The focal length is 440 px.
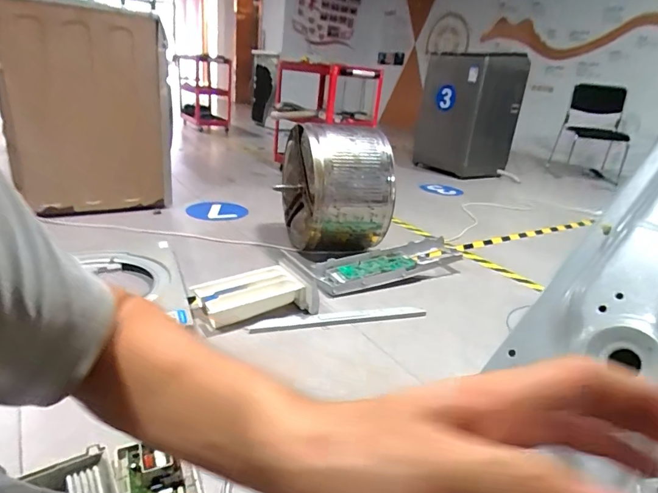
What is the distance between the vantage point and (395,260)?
60.40 inches

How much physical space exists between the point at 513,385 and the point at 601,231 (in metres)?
0.260

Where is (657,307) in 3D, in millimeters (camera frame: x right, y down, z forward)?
(215, 40, 290)

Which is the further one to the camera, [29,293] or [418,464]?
[29,293]

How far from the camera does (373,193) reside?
157.8 centimetres

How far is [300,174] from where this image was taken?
1689mm

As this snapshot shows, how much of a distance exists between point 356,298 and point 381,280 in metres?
0.104

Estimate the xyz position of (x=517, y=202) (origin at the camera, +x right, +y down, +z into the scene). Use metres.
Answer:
(1.125, -0.264, 2.635)

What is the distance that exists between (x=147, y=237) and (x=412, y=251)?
97.0cm

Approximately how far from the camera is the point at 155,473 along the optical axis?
0.729 metres

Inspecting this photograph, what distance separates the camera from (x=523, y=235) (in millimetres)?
2078

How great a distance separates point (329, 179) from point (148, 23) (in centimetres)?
91.3

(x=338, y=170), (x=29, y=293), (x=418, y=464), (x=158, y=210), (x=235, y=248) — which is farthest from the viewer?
(x=158, y=210)

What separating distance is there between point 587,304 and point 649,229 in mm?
70

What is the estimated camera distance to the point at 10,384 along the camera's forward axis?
239 mm

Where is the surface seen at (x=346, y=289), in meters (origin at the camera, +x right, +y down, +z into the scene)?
(0.058, 0.138, 1.418)

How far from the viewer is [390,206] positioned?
166.1 centimetres

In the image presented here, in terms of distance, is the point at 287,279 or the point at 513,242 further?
the point at 513,242

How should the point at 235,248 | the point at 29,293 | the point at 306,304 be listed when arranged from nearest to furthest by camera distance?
the point at 29,293, the point at 306,304, the point at 235,248

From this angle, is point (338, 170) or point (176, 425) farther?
point (338, 170)

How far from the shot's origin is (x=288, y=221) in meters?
1.820

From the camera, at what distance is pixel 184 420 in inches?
9.34

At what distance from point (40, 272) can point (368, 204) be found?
1374 millimetres
